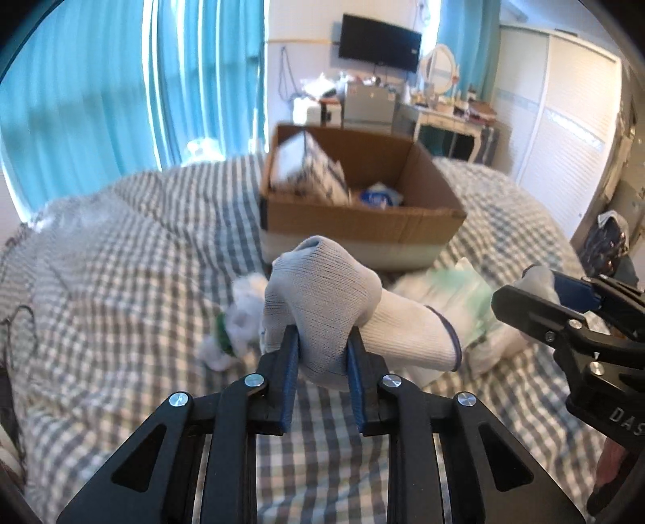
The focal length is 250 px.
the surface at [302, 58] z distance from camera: 1.36 m
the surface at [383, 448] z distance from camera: 0.17 m
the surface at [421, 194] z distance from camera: 0.32 m
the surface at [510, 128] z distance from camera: 1.56 m
